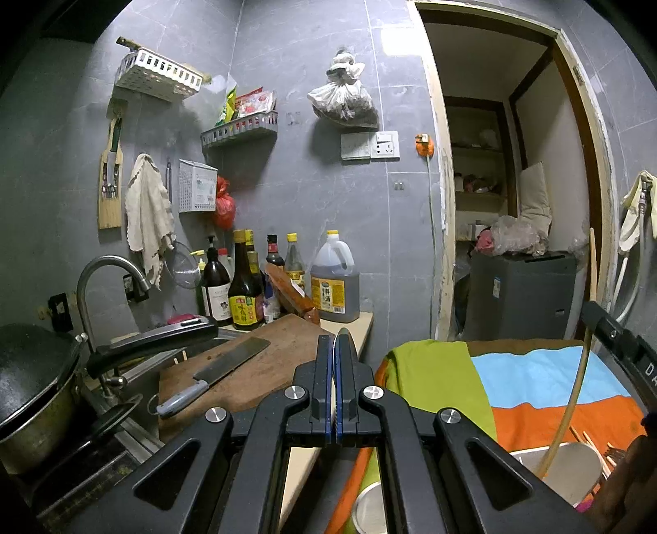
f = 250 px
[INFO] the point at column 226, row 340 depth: 0.582 metres
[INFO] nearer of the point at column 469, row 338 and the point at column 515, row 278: the point at column 515, row 278
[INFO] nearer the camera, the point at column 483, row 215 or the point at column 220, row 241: the point at column 220, row 241
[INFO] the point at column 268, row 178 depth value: 0.770 metres
